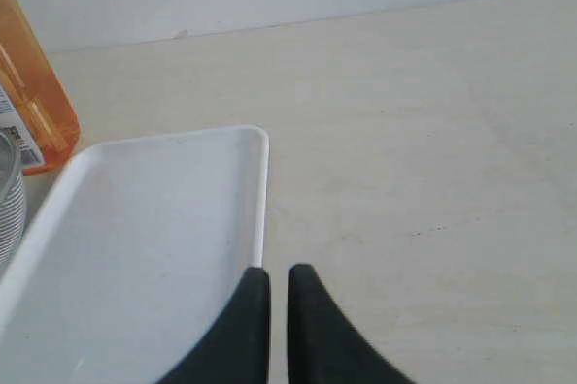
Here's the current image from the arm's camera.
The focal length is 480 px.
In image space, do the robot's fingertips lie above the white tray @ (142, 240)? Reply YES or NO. NO.
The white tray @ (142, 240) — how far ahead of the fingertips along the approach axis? 23.9 cm.
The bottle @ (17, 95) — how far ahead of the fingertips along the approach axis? 31.9 cm.
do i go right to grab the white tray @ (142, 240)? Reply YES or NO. NO.
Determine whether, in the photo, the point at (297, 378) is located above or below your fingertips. Below.
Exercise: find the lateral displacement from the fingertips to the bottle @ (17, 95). Left: 22.2 cm.
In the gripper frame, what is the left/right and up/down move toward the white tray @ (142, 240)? Left: 10.5 cm, down: 11.2 cm.
